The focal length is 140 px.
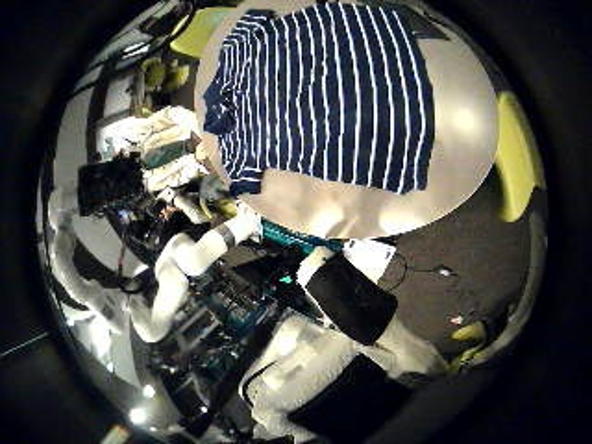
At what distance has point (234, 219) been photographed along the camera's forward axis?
50.9 centimetres

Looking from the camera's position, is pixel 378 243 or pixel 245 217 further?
pixel 245 217

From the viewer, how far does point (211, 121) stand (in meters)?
0.345

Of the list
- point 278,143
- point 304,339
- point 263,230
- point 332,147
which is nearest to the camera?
point 304,339

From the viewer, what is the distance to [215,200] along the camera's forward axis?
5.110ft

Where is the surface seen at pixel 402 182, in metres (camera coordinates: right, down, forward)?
(0.184, -0.060, 0.188)

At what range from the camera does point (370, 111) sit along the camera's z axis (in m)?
0.169

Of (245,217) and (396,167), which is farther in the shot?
(245,217)

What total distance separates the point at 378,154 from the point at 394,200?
0.093m

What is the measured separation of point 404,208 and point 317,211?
0.187 metres

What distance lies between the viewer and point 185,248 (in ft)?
1.183

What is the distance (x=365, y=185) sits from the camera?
0.231m

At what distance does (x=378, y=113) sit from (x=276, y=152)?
221 mm

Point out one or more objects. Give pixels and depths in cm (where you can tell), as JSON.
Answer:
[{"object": "round pale table", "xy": [463, 139]}, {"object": "navy-and-white striped shirt", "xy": [330, 97], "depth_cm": 18.8}]

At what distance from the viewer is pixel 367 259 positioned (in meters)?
0.357

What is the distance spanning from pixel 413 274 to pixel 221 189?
2057mm

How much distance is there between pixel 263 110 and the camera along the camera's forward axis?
0.872ft

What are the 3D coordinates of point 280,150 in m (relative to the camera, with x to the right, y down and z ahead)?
(-0.025, -0.153, 0.296)
